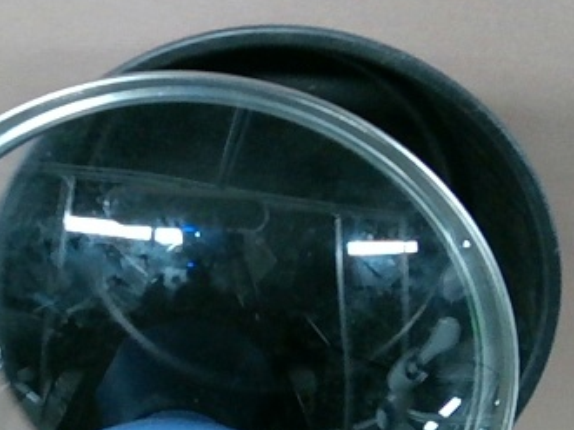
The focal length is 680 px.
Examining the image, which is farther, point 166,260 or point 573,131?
point 573,131

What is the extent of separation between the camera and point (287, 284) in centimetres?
17.4

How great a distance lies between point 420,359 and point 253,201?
0.060 metres

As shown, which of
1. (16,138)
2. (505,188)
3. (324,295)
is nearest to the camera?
(16,138)

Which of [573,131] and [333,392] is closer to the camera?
[333,392]

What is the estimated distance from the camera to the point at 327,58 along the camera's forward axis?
231 mm

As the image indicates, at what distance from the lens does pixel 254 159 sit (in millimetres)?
167

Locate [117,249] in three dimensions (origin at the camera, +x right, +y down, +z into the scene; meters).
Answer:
(-0.043, 0.009, 0.166)

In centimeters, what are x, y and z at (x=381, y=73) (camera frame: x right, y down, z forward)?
(3.2, -4.8, 24.3)

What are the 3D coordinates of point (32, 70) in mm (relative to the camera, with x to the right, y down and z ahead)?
(-99, -56, 257)

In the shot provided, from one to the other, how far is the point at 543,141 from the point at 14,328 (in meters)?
0.213

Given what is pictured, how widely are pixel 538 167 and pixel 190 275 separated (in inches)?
6.80

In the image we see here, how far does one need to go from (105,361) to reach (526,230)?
0.146 meters

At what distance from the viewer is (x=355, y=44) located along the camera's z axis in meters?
0.230

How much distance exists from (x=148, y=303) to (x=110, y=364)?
0.019 meters

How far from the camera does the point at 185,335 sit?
0.169 meters

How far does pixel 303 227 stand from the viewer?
17.2 cm

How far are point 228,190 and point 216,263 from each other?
0.061 ft

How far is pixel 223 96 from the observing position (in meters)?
0.157

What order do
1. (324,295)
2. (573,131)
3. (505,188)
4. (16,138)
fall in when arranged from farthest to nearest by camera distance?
(573,131)
(505,188)
(324,295)
(16,138)

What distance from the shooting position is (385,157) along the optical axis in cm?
16.4

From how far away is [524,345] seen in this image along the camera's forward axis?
0.246m

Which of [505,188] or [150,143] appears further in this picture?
[505,188]
